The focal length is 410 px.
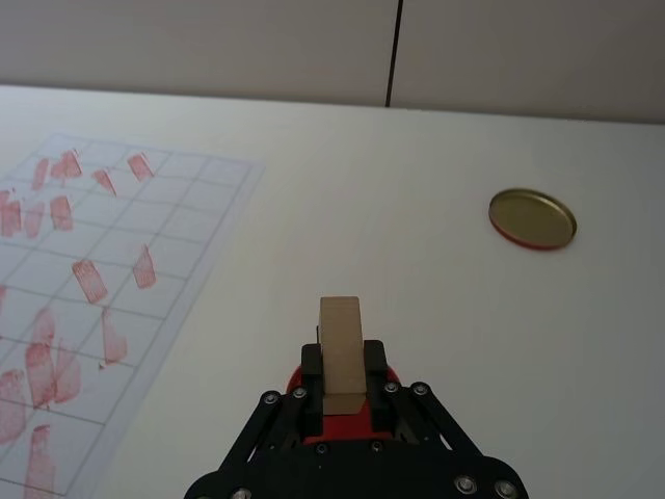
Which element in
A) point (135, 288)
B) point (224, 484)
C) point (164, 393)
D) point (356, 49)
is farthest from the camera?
point (356, 49)

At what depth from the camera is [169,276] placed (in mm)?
284

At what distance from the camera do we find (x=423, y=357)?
0.824 ft

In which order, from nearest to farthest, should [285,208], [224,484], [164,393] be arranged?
[224,484] < [164,393] < [285,208]

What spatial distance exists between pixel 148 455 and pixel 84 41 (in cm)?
39.3

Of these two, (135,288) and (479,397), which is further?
(135,288)

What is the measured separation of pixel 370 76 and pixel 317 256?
21.3 cm

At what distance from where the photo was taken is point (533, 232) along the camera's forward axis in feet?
1.037

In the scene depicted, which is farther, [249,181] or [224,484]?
[249,181]

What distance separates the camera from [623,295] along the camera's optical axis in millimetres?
284

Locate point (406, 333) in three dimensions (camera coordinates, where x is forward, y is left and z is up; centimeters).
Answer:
(26.2, -4.9, -5.3)

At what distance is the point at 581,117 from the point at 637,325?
0.249 meters

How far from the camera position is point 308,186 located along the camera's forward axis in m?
0.344

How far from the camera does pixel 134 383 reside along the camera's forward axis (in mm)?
234

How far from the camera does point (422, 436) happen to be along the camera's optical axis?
139 mm

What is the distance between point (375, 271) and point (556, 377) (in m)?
0.130

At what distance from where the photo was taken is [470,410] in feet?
0.754

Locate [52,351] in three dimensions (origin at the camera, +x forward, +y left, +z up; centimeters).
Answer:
(24.5, 16.8, -6.1)

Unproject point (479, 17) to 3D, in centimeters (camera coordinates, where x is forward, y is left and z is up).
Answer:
(35.8, -13.2, 20.6)

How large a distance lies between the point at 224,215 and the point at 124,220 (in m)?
0.077

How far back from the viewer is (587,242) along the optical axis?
1.032ft

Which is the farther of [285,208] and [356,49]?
[356,49]

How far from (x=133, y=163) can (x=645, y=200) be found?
443 mm
